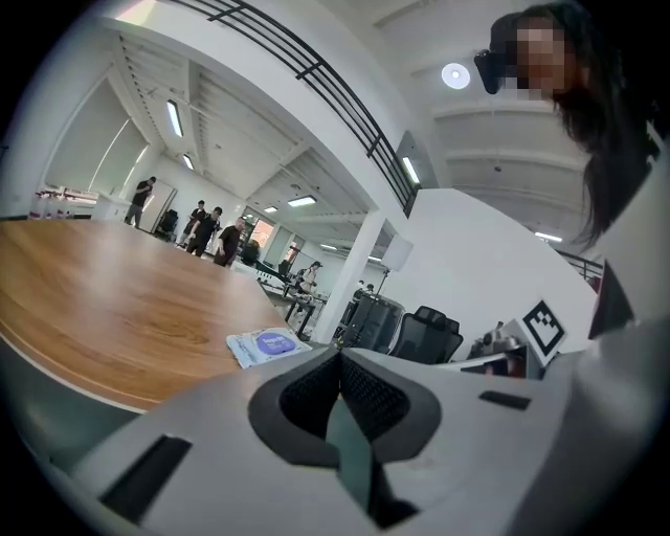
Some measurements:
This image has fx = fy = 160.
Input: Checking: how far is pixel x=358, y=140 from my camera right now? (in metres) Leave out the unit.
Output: 2.087
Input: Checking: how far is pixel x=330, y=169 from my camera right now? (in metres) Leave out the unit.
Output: 2.398
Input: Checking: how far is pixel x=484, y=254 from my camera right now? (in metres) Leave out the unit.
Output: 2.108
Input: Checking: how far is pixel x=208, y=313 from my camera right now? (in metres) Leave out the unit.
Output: 0.364
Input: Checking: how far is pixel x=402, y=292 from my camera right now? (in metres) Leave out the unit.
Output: 2.776
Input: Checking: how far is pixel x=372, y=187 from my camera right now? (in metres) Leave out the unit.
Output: 2.249
